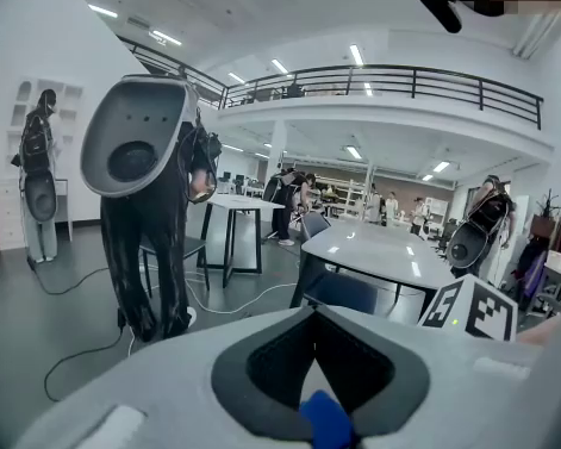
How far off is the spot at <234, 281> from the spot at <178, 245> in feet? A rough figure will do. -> 3
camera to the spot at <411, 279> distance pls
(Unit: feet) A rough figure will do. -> 2
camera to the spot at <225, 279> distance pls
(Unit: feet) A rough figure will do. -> 5
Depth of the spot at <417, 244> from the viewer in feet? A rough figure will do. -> 3
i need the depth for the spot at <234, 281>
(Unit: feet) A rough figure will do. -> 6
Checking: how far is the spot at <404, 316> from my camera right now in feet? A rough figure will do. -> 5
